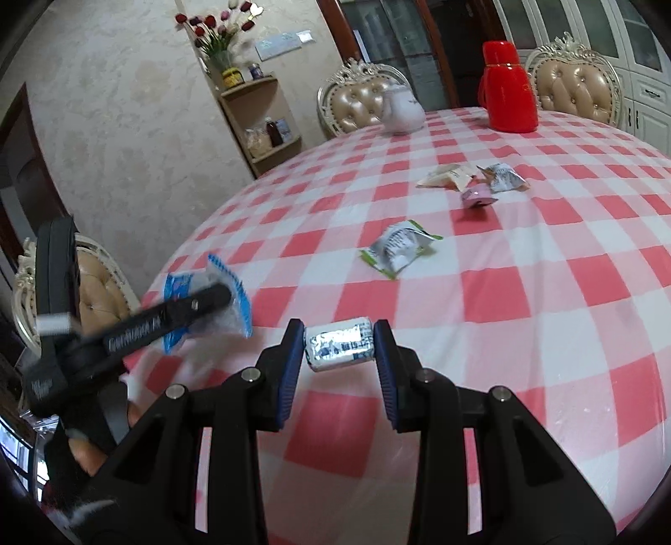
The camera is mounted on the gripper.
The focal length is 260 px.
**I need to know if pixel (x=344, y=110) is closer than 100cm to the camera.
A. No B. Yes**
A.

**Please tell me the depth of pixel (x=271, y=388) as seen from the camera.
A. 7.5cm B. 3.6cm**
A.

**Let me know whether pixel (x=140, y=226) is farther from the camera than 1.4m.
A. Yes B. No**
B.

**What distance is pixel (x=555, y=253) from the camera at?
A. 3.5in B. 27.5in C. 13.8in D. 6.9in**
D.

